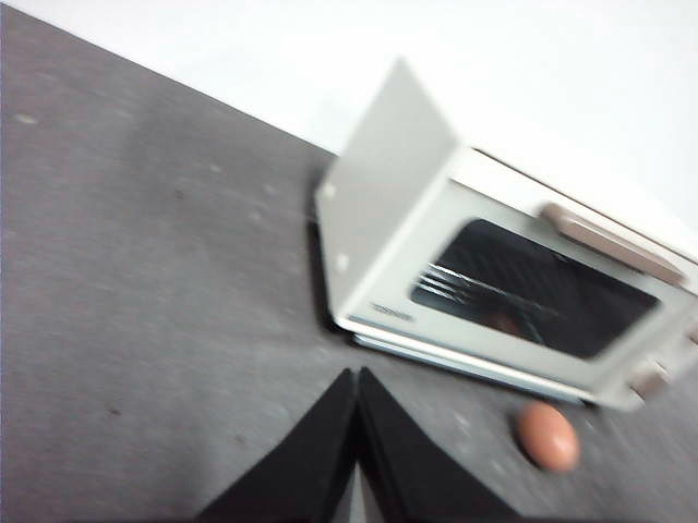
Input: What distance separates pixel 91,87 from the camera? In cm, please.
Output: Around 54.4 cm.
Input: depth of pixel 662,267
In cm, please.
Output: Around 36.4 cm.
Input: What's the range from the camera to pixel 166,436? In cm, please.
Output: Around 28.3 cm.
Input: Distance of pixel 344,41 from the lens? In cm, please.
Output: Around 66.0 cm.
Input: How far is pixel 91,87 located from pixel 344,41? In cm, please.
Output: Around 31.4 cm.
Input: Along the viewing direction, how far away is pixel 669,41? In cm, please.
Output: Around 71.1 cm.
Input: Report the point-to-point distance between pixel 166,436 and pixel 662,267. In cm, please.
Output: Around 35.4 cm.
